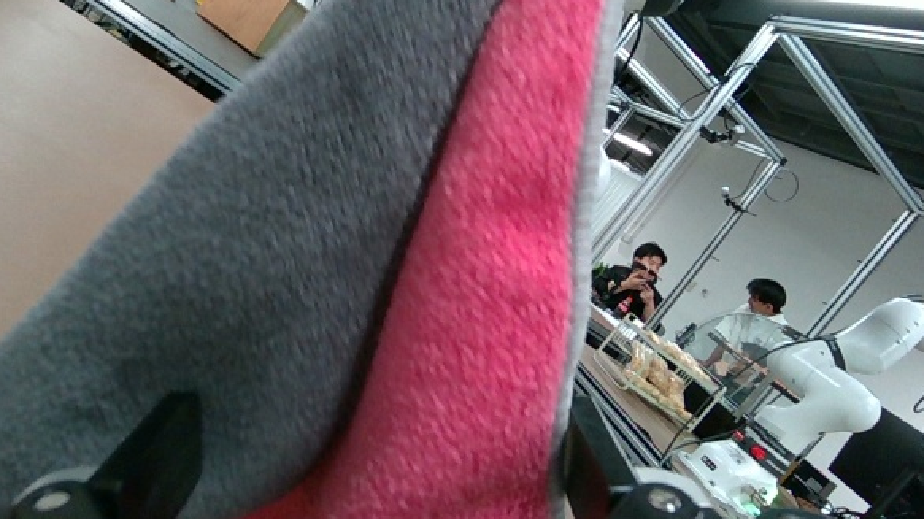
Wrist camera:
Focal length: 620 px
> Determine the lateral and vertical displacement of the end effector required to align it with the towel @ (356,262) in the gripper's frame. Roughly is fine. Answer in a sentence.
Go 4 millimeters left and 46 millimeters up.
